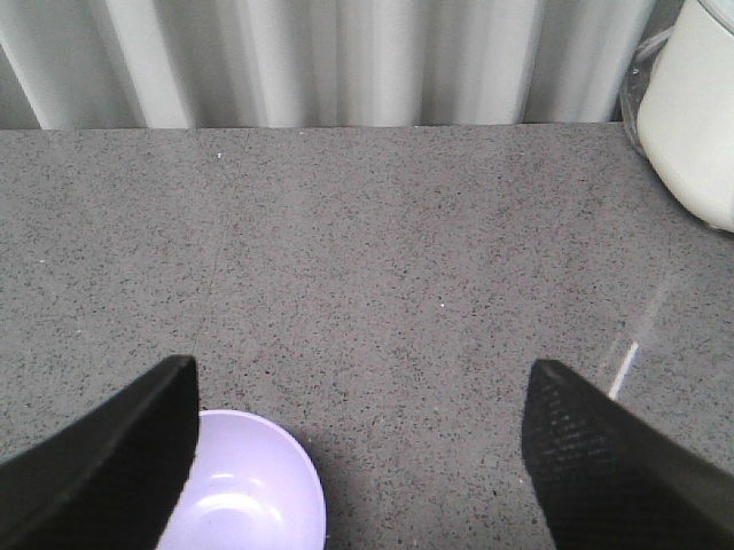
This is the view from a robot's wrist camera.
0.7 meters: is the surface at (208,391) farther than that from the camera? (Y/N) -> N
